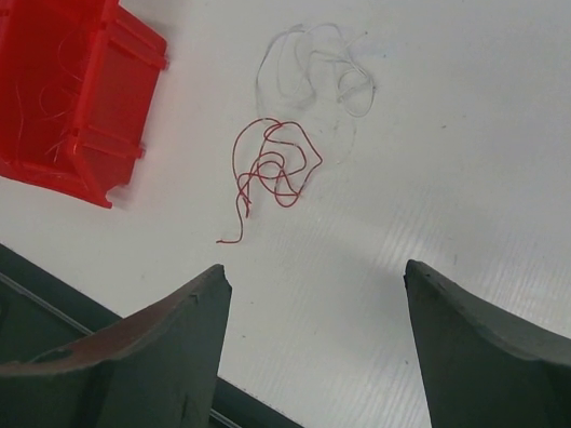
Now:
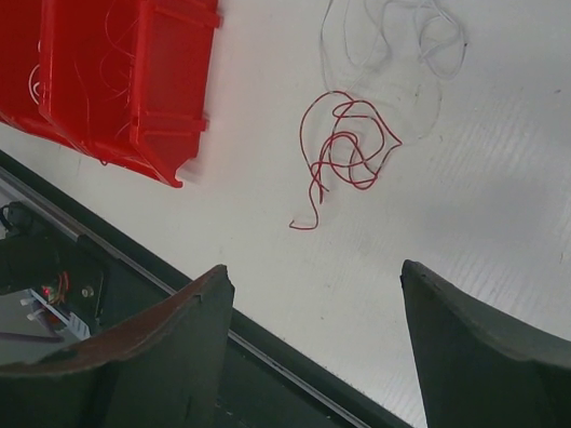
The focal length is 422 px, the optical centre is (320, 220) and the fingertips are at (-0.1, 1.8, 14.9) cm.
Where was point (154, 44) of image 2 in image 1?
[105, 68]
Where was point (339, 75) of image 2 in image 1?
[270, 111]
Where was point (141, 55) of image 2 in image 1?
[91, 74]
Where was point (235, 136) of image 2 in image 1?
[170, 163]
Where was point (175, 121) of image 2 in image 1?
[113, 141]
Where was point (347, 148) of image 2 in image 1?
[275, 168]
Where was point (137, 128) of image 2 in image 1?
[76, 138]
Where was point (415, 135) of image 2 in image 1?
[334, 161]
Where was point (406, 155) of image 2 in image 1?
[326, 177]
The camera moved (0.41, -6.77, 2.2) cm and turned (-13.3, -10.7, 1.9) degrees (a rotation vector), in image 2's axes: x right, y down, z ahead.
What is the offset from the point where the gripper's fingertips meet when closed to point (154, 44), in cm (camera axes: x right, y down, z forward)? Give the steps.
Same point in image 1: (105, 68)
Lens distortion: small
With the camera's turn undone = (105, 68) rotated by (13.3, 10.7, -1.9) degrees = (172, -31)
Shift in y = -31 - 44 = -75 px
Pixels from centre = -31 - 220 = -251 px
Depth = (focal length * move down - pixels from centre * move ahead) / shift = (422 * (-6.77) - (-251) * 2.2) / (-75) = (-2856.94 - (-552.2)) / (-75) = -2304.74 / (-75) = 30.7 cm
Right of the camera = (x - centre x) * depth / focal length = (154 - 320) * 30.7 / 422 = -12.1 cm
Down from the camera = (y - centre y) * depth / focal length = (44 - 220) * 30.7 / 422 = -12.8 cm
From the fingertips = (right, down, depth) - fingertips = (-12.1, -12.8, 30.7) - (-0.1, 1.8, 14.9) = (-12.0, -14.6, 15.8) cm
Is that point where the fingertips would close? no
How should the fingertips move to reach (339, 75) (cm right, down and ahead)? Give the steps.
Same point in image 1: (270, 111)
Lens distortion: small
With the camera's turn undone = (270, 111) rotated by (13.3, 10.7, -1.9) degrees = (343, -1)
Shift in y = -1 - 75 = -76 px
Pixels from centre = -1 - 220 = -221 px
Depth = (focal length * move down - pixels from centre * move ahead) / shift = (422 * (-6.77) - (-221) * 2.2) / (-76) = (-2856.94 - (-486.2)) / (-76) = -2370.74 / (-76) = 31.2 cm
Right of the camera = (x - centre x) * depth / focal length = (339 - 320) * 31.2 / 422 = 1.4 cm
Down from the camera = (y - centre y) * depth / focal length = (75 - 220) * 31.2 / 422 = -10.7 cm
From the fingertips = (right, down, depth) - fingertips = (1.4, -10.7, 31.2) - (-0.1, 1.8, 14.9) = (1.5, -12.5, 16.3) cm
Is that point where the fingertips would close? no
